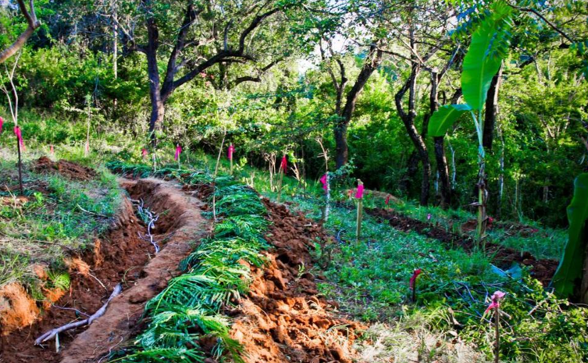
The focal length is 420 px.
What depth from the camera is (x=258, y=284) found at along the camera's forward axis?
12.3ft

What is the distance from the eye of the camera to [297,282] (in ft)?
13.9

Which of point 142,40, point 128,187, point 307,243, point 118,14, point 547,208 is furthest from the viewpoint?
point 142,40

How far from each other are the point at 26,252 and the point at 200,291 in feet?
6.01

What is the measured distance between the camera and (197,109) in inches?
579

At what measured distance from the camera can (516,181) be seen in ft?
35.4

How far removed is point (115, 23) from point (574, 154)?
1461 centimetres

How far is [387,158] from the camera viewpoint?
18089mm

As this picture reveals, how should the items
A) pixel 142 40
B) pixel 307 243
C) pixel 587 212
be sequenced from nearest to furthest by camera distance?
pixel 587 212, pixel 307 243, pixel 142 40

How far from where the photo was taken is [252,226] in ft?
16.5

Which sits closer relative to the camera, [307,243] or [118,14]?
[307,243]

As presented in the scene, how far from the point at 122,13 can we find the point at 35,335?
42.6 ft

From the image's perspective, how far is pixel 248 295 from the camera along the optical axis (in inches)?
140

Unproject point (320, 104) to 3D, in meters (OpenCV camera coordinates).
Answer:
(0.97, -2.80, 15.42)

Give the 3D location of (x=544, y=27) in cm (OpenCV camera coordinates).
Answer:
(406, -250, 692)

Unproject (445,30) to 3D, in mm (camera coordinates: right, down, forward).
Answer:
(3424, -3420, 9627)

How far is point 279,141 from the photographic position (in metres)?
11.6

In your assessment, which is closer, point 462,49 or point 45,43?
point 462,49

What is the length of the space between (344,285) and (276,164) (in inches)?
406

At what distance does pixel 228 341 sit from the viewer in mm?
2738

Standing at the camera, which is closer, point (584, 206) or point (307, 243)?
point (584, 206)

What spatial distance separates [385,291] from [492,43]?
260cm

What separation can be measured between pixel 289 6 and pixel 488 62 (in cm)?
724
